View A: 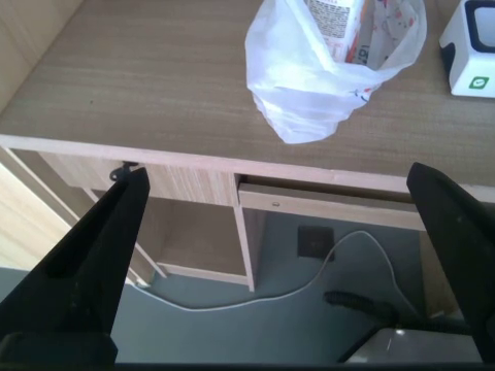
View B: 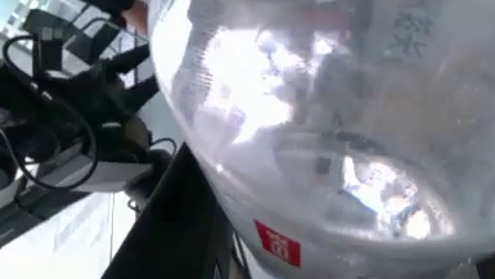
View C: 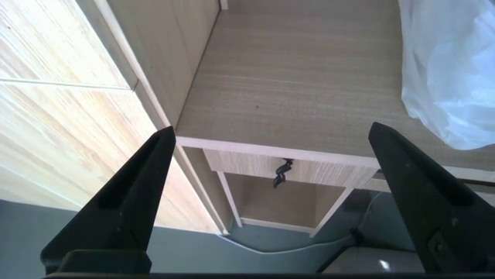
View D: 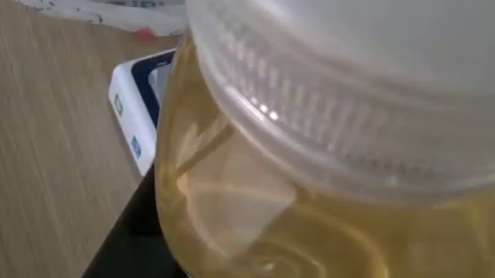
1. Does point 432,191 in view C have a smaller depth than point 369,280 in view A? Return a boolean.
True
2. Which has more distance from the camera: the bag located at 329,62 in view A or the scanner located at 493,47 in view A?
scanner
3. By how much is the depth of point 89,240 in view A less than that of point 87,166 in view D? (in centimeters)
27.3
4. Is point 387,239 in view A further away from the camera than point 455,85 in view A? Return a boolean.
True
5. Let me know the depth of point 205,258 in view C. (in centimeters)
96.3
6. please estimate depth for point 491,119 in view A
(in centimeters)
41.9
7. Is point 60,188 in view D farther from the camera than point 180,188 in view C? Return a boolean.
False
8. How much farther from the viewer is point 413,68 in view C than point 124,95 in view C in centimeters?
7.9
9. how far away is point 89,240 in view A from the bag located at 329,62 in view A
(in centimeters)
27.3
